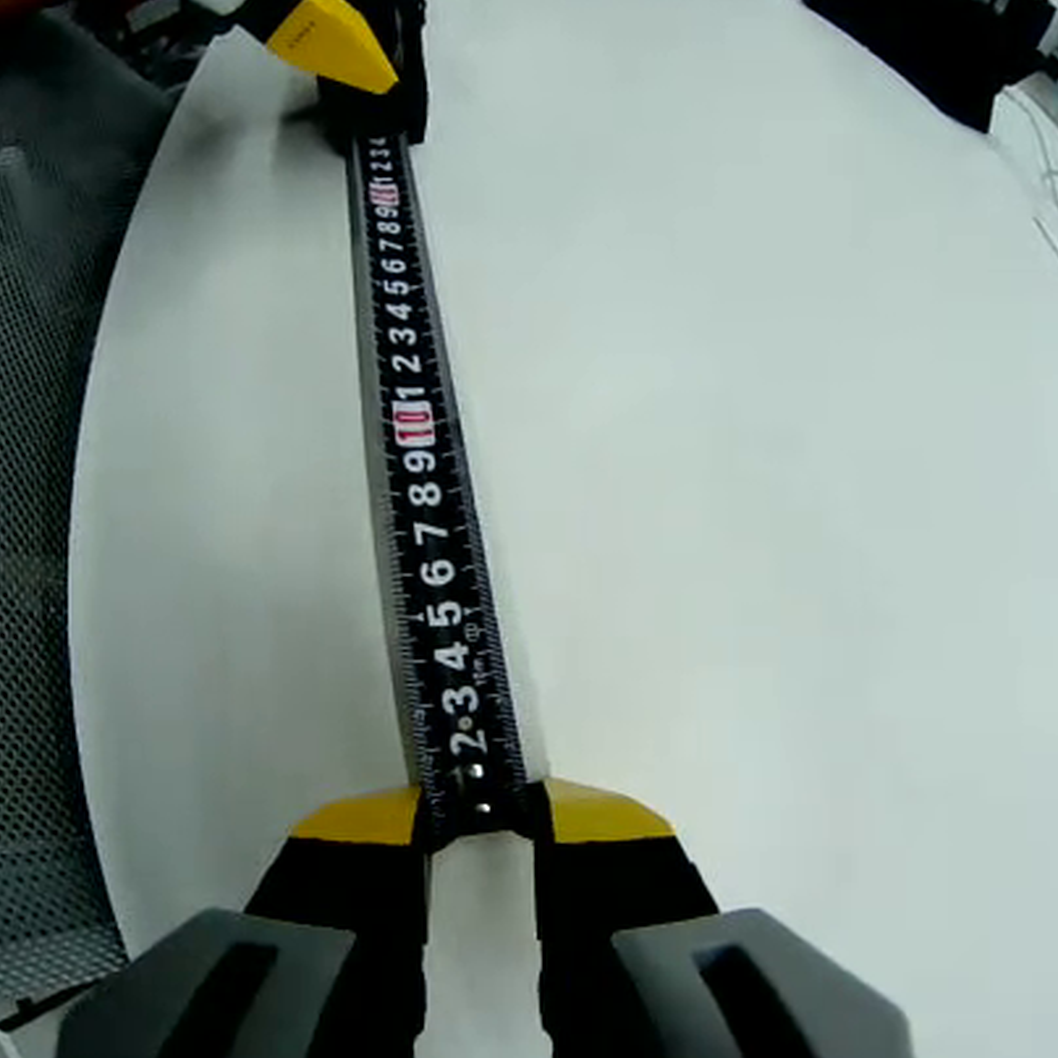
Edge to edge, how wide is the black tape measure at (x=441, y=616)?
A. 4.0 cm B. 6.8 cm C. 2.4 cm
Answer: C
